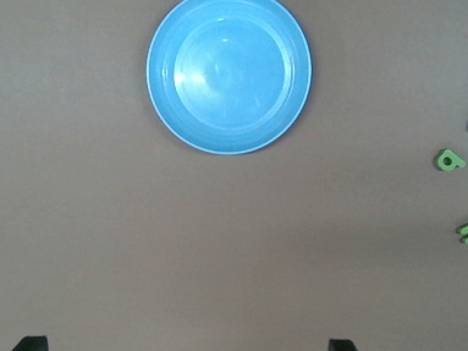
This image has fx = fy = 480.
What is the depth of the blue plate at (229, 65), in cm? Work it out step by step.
Physical size ≈ 19.9 cm
Edge pixels: (147, 70), (310, 70)
Apparent size = 310 - 147 = 163 px
Distance = focal length · physical size / apparent size = 480 · 19.9 / 163 = 58.6 cm
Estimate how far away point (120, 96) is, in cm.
60.8
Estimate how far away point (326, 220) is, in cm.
61.7
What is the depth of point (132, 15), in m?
0.593
